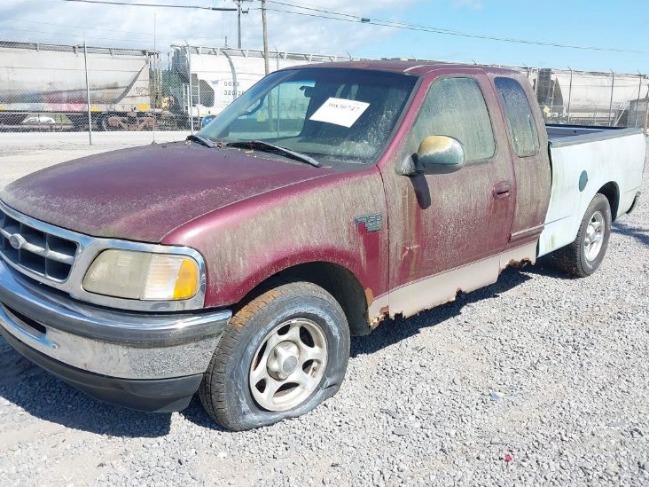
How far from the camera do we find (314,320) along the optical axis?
320 centimetres

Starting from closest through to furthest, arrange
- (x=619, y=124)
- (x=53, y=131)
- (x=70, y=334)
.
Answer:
(x=70, y=334)
(x=53, y=131)
(x=619, y=124)

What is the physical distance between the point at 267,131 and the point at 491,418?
231 cm

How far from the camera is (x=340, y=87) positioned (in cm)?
400

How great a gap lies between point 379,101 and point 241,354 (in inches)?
71.4

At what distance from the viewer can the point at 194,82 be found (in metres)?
26.0

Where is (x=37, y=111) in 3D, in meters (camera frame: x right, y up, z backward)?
(-11.79, 5.43, -24.91)

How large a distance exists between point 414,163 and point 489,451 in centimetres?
160

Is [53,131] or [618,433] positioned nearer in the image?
[618,433]

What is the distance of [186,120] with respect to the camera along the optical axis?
89.9ft

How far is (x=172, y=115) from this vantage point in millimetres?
27841

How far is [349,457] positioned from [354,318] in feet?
2.74

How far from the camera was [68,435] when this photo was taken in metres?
3.04

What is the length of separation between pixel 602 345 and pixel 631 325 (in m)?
0.56

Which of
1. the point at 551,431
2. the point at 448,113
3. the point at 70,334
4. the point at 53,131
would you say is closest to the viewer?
the point at 70,334

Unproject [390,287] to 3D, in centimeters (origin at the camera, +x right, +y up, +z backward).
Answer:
(38, -26, -357)

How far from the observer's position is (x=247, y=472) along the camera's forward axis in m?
2.83

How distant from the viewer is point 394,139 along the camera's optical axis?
354 centimetres

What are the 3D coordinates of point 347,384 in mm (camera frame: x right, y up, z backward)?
(140, -843, -3687)

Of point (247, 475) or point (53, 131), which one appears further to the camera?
point (53, 131)

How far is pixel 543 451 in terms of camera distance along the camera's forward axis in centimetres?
309

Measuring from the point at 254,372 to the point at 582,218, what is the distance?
12.5ft

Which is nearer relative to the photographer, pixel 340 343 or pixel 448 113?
pixel 340 343
